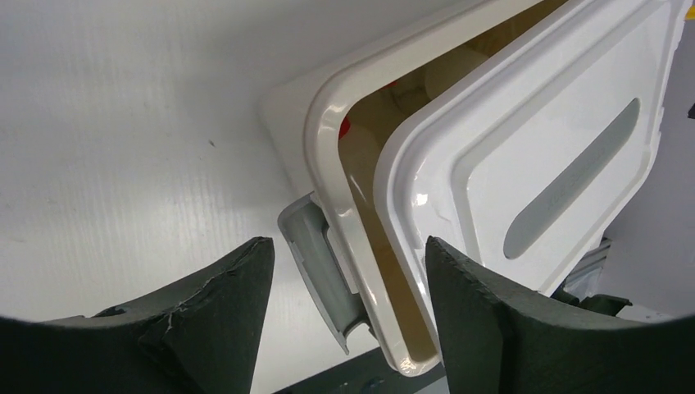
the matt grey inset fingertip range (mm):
144
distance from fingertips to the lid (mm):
107
